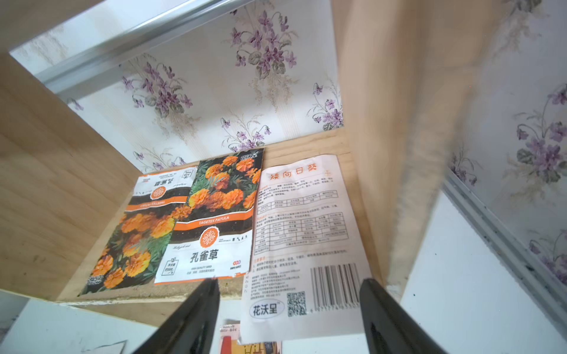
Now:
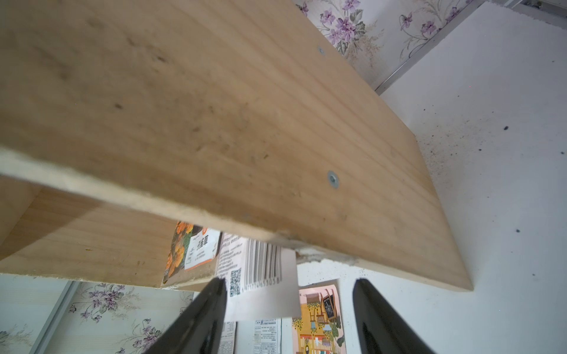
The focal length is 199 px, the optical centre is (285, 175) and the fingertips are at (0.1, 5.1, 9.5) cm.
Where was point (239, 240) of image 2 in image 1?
[294, 266]
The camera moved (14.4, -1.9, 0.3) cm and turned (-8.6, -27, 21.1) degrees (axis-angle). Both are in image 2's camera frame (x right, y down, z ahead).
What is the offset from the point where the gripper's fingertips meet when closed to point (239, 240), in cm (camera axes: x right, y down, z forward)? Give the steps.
In image 1: (294, 266)
Lens distortion: small
With the camera's turn undone = (294, 266) rotated by (8.6, 27, -21.1) degrees = (426, 216)
Parallax in x = 426 − 239 = 187 px
Pixels from centre = 426 − 285 = 141 px
Depth = (focal length × move right − pixels from centre × move ahead) ÷ parallax = (199 × 14.4 − 141 × 0.3) ÷ 187 = (2865.6 − 42.3) ÷ 187 = 2823.3 ÷ 187 = 15.1 cm
Right of the camera ≈ -3.5 cm
Down from the camera ≈ 4.6 cm
From the fingertips = (right, down, depth) − fingertips = (-3.5, 4.6, 15.1) − (0.1, 5.1, 9.5) = (-3.6, -0.5, 5.6) cm
Between the fingers? no
